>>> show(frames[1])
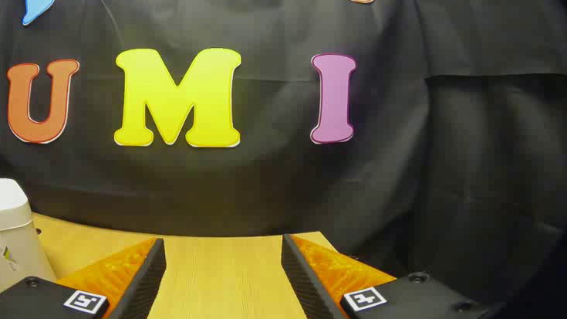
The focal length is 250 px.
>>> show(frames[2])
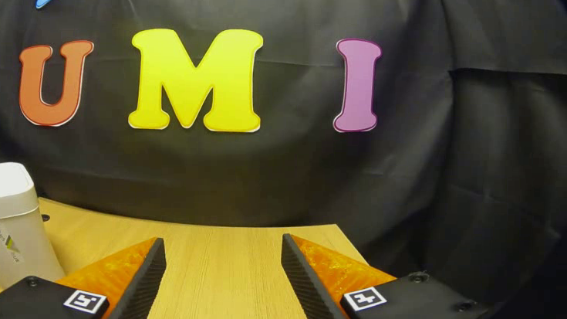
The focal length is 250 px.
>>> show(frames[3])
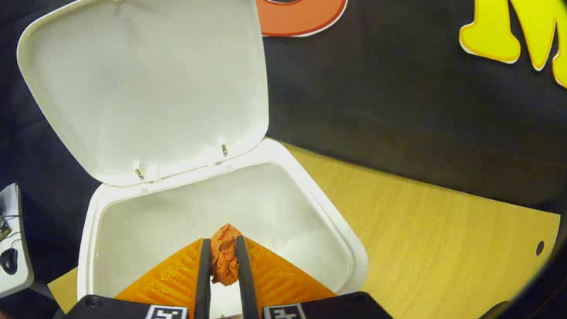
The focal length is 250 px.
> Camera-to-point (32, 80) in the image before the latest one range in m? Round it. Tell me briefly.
Looks like 0.45 m.
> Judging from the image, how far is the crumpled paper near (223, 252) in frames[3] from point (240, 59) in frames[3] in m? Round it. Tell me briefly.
About 0.17 m apart.
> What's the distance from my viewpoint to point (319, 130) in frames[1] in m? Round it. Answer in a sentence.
It's 0.73 m away.
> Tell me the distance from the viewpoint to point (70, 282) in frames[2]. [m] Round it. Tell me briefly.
Maybe 0.07 m.
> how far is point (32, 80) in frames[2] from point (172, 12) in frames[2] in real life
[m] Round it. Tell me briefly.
About 0.55 m.
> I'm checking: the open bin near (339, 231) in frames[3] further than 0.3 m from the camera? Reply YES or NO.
NO
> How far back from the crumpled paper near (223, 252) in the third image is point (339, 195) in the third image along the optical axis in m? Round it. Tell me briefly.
Something like 0.41 m.
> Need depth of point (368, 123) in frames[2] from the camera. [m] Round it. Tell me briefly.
Around 0.71 m.
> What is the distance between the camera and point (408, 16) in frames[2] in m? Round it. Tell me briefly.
0.64 m.
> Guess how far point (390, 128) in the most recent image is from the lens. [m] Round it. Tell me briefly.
Estimated at 0.46 m.
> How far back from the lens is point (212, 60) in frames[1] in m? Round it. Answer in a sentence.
That's 0.62 m.
